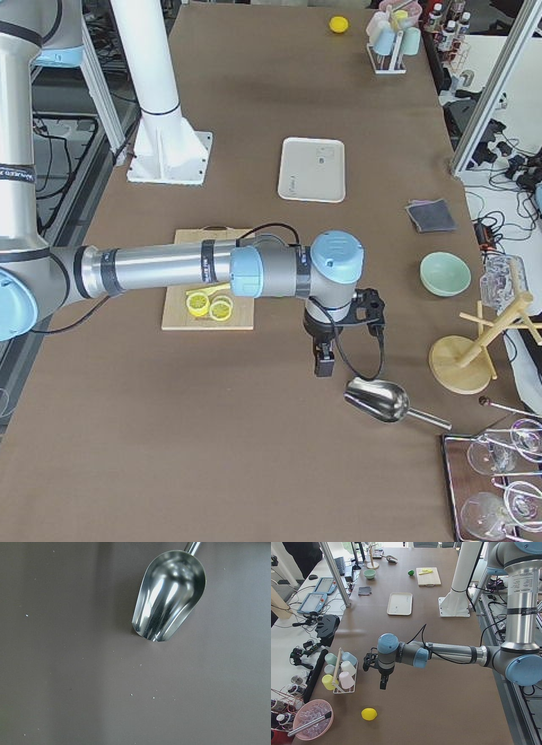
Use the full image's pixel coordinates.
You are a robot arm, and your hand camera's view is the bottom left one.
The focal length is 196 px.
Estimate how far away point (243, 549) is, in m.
0.35
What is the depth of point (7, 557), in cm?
33.1
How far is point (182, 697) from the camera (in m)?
0.35
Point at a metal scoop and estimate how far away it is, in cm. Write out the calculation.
Location: (169, 597)
Edges: (142, 580), (199, 599)
Size in pixels = sqrt((199 - 142)^2 + (599 - 580)^2) = 60 px
True size: about 9.6 cm
Distance from the camera = focal length * true size / size in pixels = 196 * 9.6 / 60 = 31.4 cm
